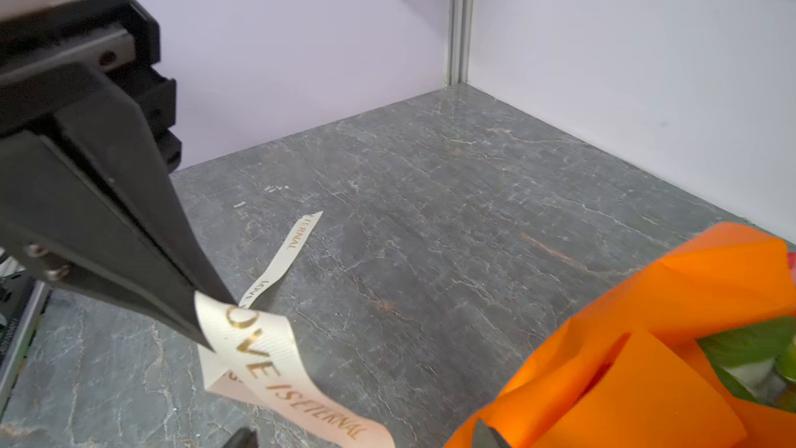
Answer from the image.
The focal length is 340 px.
1. What's the camera's distance to the bouquet at 658,434? Roughly is fine.
about 12 centimeters
2. Checking alignment with the cream ribbon at 294,376: does the arm go left or right?
left
3. Horizontally speaking, is the bouquet at 658,434 right of the tool tip? (Y/N)
Y
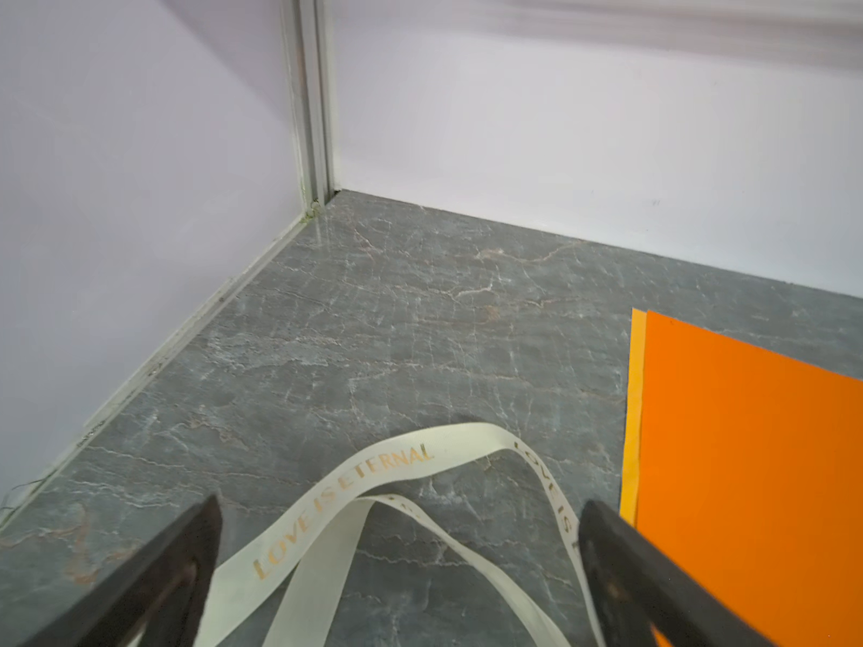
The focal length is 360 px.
4. What's the camera's distance to the cream ribbon at 370,481? Roughly is fine.
about 20 centimeters
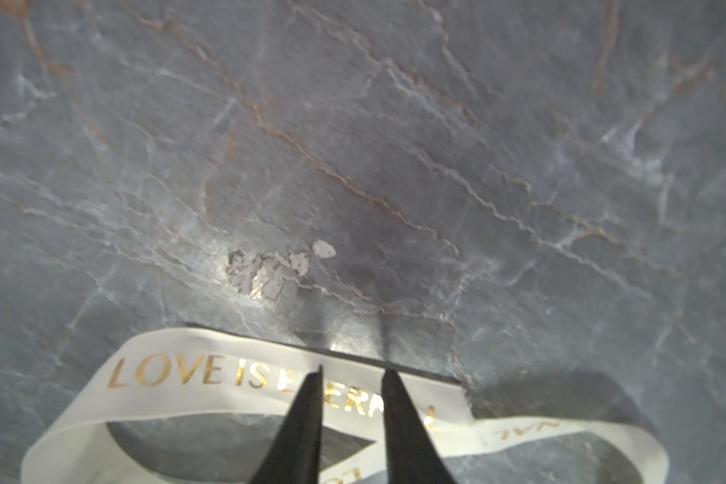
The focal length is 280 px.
5. What's the camera's distance to the ribbon at 200,373? Roughly is fine.
about 10 centimeters
